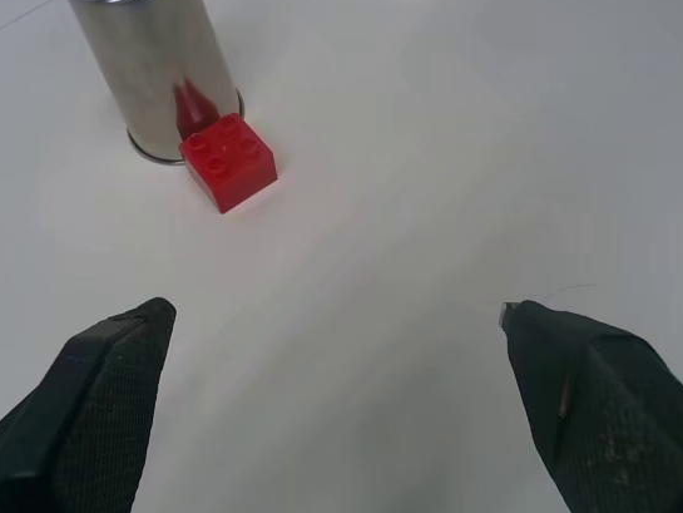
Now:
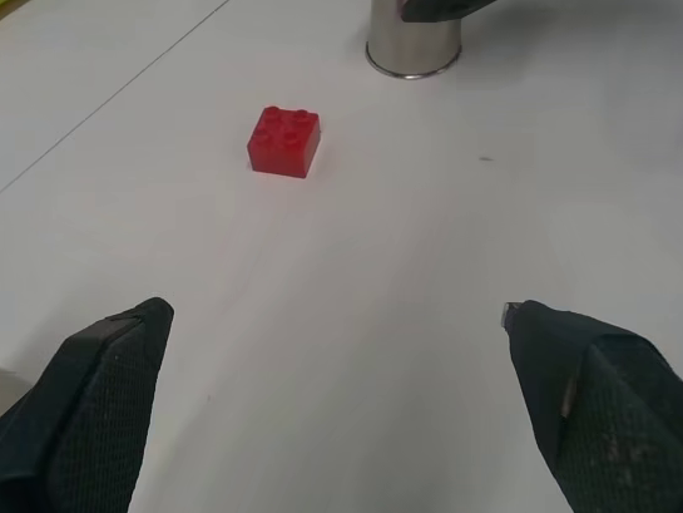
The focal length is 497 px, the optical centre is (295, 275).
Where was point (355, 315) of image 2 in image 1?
[468, 101]
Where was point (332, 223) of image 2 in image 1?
[462, 23]
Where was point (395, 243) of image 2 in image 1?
[521, 49]
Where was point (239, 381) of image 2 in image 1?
[347, 134]
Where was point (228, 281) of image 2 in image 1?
[351, 54]
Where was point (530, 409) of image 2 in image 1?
on the gripper
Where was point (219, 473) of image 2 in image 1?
[316, 197]
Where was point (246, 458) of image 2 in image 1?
[342, 191]
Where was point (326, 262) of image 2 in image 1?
[449, 54]
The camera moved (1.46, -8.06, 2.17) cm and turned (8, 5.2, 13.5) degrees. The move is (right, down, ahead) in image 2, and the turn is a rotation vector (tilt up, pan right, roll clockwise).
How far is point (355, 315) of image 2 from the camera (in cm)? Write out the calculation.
Match in image 1: (468, 101)
Lens distortion: small
With the camera's turn undone = (468, 101) rotated by (-8, -5.2, -13.5) degrees = (379, 150)
Parallax in y = 150 - 315 = -165 px
Pixels from centre = 150 - 275 = -125 px
Depth = (focal length * move down - pixels from centre * move ahead) / parallax = (497 * (-8.06) - (-125) * 2.17) / (-165) = (-4005.82 - (-271.25)) / (-165) = -3734.57 / (-165) = 22.6 cm
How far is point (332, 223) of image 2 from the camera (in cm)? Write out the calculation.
Match in image 1: (462, 23)
Lens distortion: small
With the camera's turn undone = (462, 23) rotated by (-8, -5.2, -13.5) degrees = (355, 85)
Parallax in y = 85 - 223 = -138 px
Pixels from centre = 85 - 275 = -190 px
Depth = (focal length * move down - pixels from centre * move ahead) / parallax = (497 * (-8.06) - (-190) * 2.17) / (-138) = (-4005.82 - (-412.3)) / (-138) = -3593.52 / (-138) = 26.0 cm
